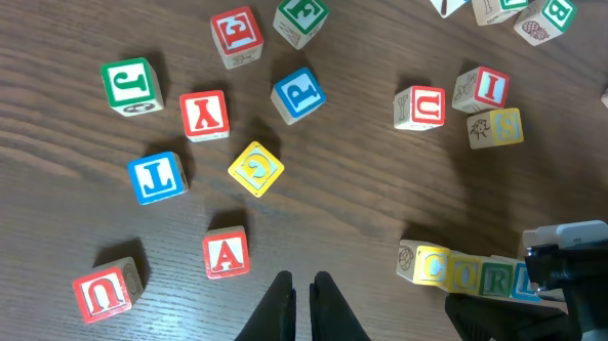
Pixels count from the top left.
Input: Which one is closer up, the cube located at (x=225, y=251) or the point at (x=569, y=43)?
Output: the cube located at (x=225, y=251)
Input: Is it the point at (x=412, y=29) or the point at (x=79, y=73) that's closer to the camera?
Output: the point at (x=79, y=73)
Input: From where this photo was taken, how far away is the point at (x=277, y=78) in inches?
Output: 10.8 in
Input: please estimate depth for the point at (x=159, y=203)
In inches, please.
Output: 9.9 in
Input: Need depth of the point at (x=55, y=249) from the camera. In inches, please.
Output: 9.3 in
